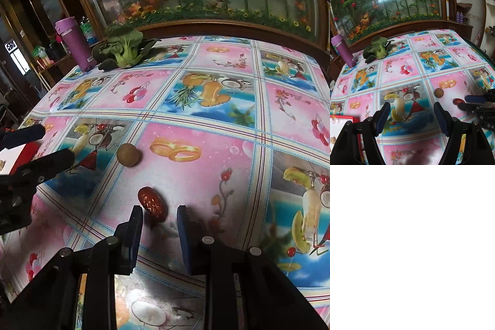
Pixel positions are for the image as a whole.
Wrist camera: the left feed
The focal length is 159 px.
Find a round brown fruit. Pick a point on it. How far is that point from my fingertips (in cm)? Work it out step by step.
Where the fingertips would meet: pixel (160, 212), depth ≈ 12.9 cm
Round brown fruit: pixel (128, 155), depth ≈ 14.6 cm
Forward = object depth - fingertip depth = 14.6 - 12.9 = 1.7 cm
Right of the fingertips ≈ -3.0 cm
Down from the fingertips ≈ -4.9 cm
Distance = √(forward² + right² + down²) = √(1.7² + (-3.0)² + (-4.9)²) = 6.0 cm
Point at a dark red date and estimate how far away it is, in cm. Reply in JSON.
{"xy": [152, 203], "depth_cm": 12.3}
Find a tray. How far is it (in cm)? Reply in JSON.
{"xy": [32, 149], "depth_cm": 22.2}
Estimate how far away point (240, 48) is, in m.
0.242
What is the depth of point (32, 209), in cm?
16.4
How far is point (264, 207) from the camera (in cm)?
10.7
